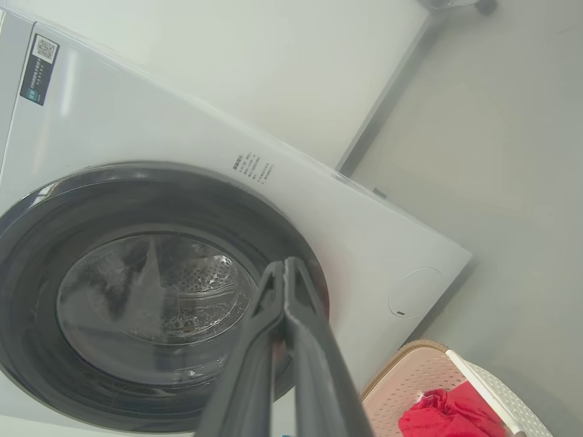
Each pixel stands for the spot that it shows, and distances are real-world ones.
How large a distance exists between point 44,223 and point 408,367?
0.517m

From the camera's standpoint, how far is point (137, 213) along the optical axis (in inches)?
12.88

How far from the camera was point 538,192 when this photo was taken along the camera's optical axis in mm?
465

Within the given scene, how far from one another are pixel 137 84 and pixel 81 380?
41.2cm

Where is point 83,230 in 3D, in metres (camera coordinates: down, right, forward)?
(0.013, -0.230, 0.324)

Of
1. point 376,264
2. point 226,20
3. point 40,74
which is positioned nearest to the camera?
point 40,74

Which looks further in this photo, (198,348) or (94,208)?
(198,348)

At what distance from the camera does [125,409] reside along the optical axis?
1.407ft

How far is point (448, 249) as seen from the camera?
49.0cm

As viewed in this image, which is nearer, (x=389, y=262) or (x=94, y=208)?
(x=94, y=208)

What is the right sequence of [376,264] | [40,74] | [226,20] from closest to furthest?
[40,74] → [376,264] → [226,20]

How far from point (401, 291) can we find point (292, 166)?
0.288 meters

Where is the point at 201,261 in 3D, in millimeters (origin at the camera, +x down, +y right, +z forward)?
(64, -134, 439)

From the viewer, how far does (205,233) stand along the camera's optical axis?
0.355 meters

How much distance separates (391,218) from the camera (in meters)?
0.448

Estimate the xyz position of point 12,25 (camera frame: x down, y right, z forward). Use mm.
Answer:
(-191, -275, 290)

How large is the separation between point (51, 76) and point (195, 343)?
415 mm

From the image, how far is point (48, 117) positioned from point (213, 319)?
35.3cm

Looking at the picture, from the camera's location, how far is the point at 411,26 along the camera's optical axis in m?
0.920

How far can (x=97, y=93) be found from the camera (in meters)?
0.321

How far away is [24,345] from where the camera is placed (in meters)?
0.345

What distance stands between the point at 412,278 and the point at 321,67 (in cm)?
67.5

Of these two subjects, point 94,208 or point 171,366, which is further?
point 171,366
